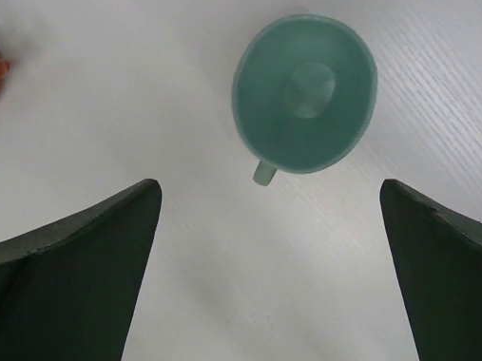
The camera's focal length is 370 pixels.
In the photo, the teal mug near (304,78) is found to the right of the gripper.
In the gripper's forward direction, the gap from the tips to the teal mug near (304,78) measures 0.129 metres.
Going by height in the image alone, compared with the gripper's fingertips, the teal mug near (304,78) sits higher.
